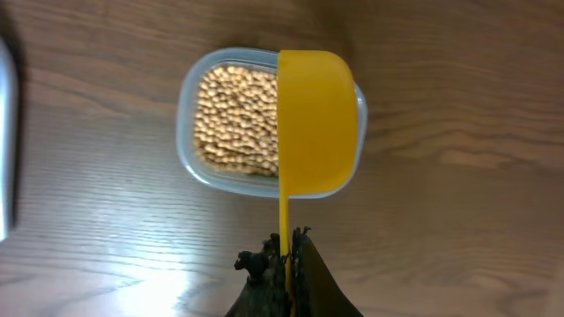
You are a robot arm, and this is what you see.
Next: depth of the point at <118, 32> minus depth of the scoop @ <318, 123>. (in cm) Roughly 16.7 centimeters farther from the camera.
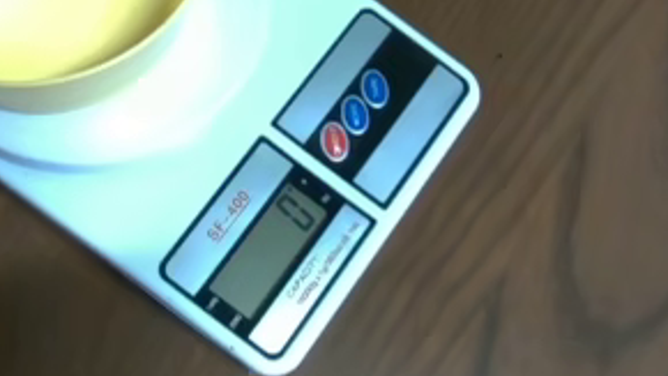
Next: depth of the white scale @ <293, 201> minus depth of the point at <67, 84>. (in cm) Roughly 5.9 centimeters farther from the camera.
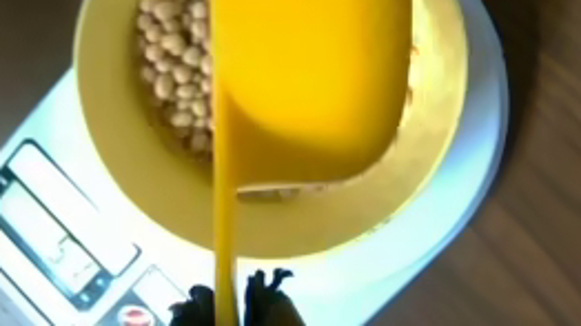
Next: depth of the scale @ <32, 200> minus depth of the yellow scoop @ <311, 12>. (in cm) Roughly 19.7 centimeters farther from the camera.
